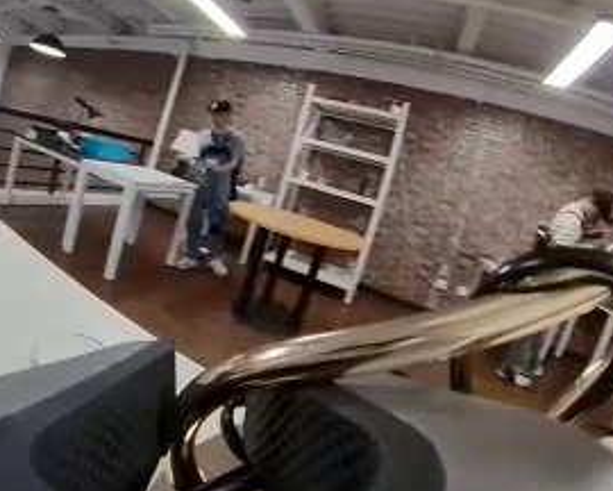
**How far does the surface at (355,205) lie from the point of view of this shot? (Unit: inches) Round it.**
Looks like 165 inches.

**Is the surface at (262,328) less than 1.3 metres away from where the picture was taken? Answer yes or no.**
No

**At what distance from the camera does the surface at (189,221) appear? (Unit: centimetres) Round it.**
It's roughly 313 centimetres from the lens.

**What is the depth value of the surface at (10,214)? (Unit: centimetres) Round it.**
About 247 centimetres.

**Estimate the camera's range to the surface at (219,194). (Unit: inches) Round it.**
Maybe 117 inches.

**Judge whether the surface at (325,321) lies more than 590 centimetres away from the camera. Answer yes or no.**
No

